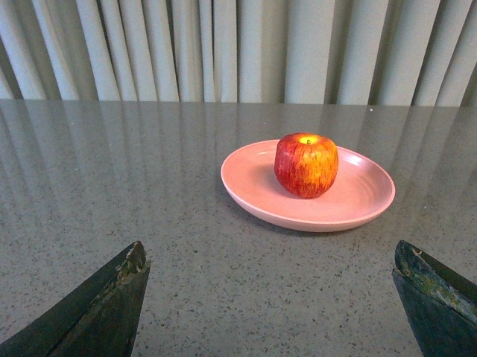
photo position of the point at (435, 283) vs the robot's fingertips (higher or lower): Lower.
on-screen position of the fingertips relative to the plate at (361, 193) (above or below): Below.
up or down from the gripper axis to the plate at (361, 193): Down.
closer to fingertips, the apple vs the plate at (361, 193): The apple.
